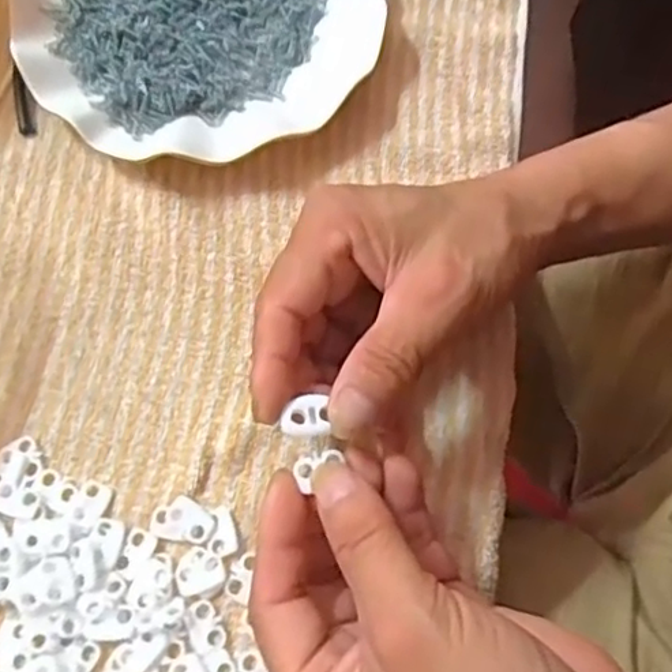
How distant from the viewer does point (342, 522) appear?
10.15 inches

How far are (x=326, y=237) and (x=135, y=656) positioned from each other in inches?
6.59

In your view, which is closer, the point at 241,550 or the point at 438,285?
the point at 438,285

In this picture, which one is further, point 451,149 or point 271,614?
point 451,149

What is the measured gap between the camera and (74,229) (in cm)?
36.0

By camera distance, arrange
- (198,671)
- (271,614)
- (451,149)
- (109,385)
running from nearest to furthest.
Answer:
1. (271,614)
2. (198,671)
3. (109,385)
4. (451,149)

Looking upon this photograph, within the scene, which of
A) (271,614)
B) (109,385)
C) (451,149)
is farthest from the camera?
(451,149)

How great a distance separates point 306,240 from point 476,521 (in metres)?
0.134

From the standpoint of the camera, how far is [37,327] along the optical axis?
0.342m

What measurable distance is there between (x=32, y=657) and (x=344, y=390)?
0.150m

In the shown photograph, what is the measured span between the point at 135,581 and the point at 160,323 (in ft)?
0.352

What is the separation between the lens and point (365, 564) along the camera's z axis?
24.4cm

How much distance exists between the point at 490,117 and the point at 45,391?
0.246 meters

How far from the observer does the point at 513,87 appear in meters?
0.397

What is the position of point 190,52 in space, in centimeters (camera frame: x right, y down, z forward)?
(-7.4, -14.4, 38.7)

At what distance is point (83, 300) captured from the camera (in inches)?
13.67

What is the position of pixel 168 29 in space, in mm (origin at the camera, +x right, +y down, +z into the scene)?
(-86, -158, 390)

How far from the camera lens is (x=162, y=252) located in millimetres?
358

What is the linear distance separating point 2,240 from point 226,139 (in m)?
0.114

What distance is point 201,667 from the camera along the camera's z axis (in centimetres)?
29.4

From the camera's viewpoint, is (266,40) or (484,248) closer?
(484,248)

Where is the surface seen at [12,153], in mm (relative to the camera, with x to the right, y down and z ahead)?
(-158, -89, 372)

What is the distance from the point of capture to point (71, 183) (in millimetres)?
368
